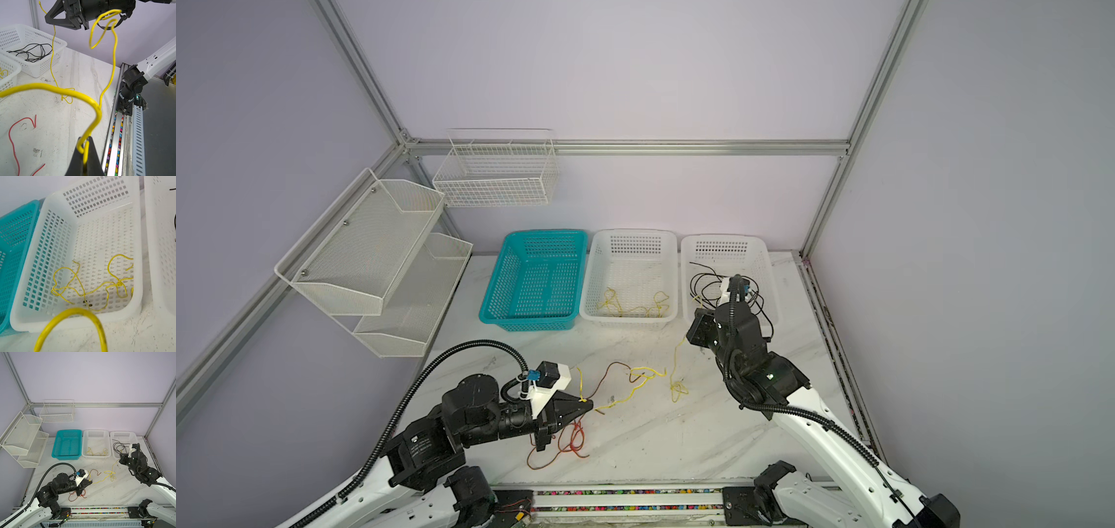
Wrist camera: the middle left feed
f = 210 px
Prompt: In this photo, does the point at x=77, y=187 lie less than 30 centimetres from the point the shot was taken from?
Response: No.

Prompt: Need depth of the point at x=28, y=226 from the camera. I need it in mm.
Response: 651

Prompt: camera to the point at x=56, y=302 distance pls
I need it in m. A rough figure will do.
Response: 0.48

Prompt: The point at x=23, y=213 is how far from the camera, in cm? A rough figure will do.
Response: 62

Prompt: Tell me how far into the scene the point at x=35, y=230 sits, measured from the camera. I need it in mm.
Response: 503

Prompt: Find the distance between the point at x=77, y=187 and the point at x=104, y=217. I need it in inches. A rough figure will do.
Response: 4

